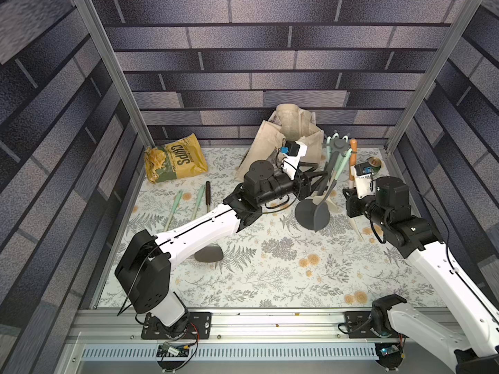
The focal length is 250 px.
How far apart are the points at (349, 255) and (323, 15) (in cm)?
83.0
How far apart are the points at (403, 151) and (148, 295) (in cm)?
119.0
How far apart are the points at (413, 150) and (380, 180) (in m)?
0.650
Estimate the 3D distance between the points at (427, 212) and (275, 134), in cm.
68.7
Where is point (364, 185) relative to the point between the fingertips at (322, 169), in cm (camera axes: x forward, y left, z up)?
-2.2, -10.7, -4.1
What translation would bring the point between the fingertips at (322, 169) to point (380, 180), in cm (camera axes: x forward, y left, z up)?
-9.9, -11.1, -2.7
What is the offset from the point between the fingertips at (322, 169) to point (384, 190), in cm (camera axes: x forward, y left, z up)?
-12.3, -10.9, -4.8
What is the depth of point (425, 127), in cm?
102.0
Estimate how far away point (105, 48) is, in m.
0.868
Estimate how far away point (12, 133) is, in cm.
55.9
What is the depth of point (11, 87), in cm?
55.4
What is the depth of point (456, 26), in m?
0.820
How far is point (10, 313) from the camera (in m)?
0.562
